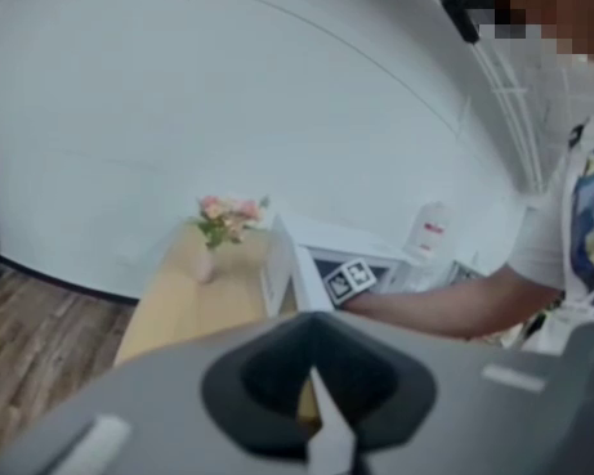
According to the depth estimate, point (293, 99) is 100.8 cm from the camera.
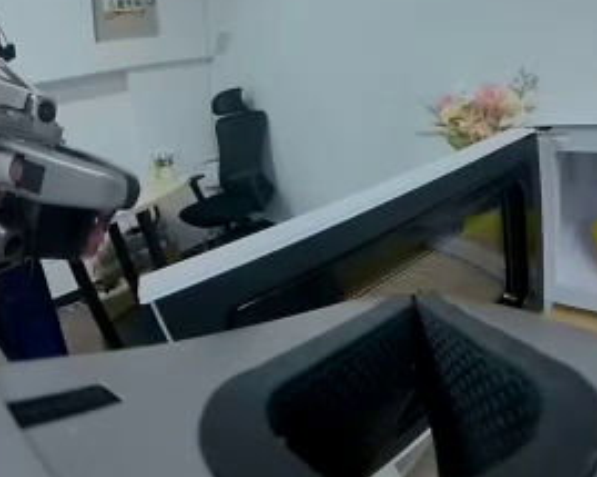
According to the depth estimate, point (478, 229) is 27.7 cm from the camera.
